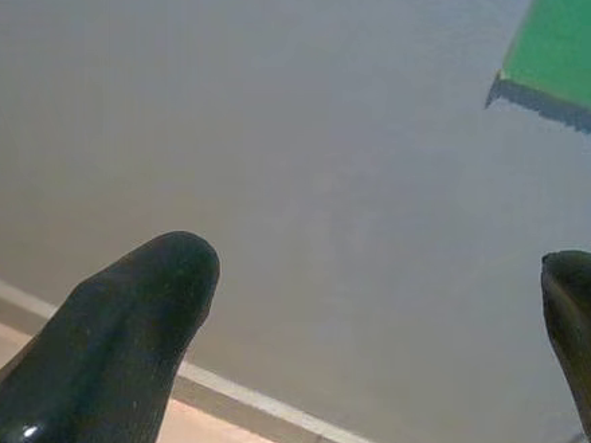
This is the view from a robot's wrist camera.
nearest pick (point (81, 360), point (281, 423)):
point (81, 360)
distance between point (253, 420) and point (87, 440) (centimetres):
76.3
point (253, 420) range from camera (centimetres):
77.9
